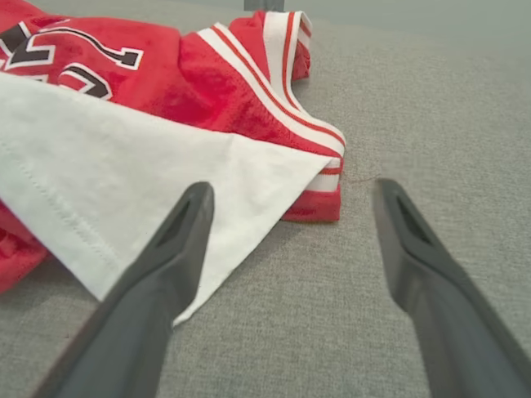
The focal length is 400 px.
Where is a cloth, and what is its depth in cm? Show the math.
Pixel: (87, 164)
Edge pixels: (79, 280), (123, 107)
Size in pixels = √((123 − 79)² + (280 − 107)²) = 179 px
Real size ≈ 7.4 cm
Depth = focal length × real size / size in pixels = 400 × 7.4 / 179 = 16.5 cm
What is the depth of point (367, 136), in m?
0.270
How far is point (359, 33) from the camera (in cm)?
40.7
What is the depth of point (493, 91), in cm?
33.6
